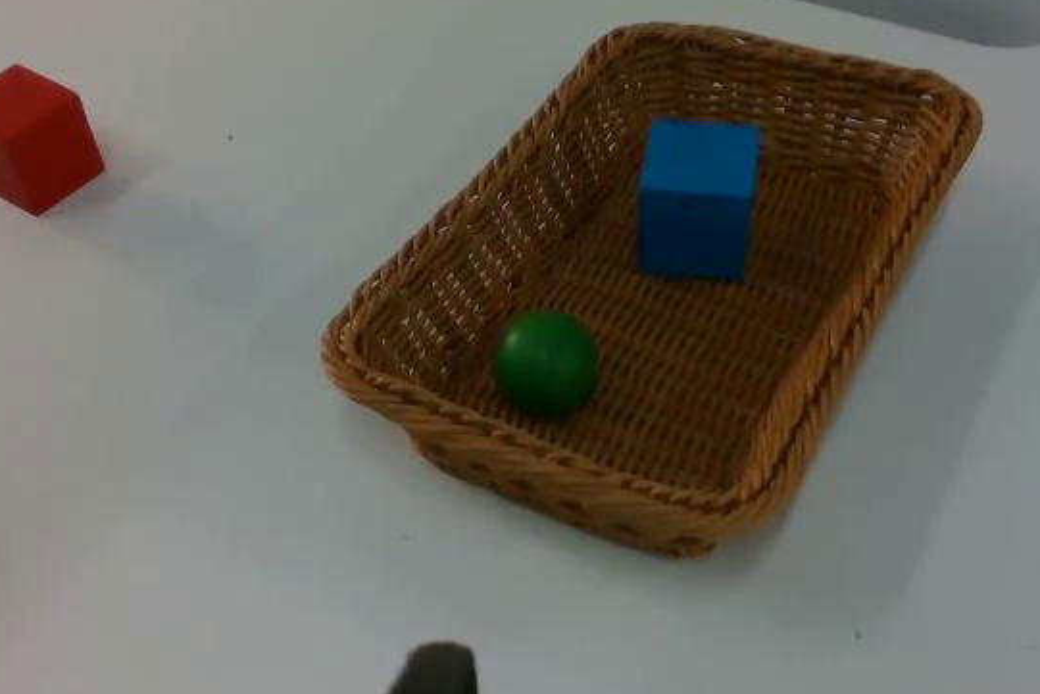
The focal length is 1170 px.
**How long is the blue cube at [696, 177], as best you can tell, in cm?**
6.9

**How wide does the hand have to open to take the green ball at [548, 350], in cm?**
4.2

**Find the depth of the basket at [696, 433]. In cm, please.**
48.9

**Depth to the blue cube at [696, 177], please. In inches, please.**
20.3

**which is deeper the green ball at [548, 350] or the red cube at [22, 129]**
red cube

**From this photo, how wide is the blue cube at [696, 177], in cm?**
4.9

